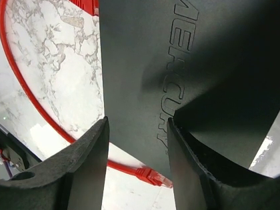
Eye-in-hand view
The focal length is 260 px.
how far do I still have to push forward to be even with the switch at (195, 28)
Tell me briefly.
Around 0.9 centimetres forward.
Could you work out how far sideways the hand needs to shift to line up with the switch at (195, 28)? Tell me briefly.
From here, 2.5 centimetres to the right.
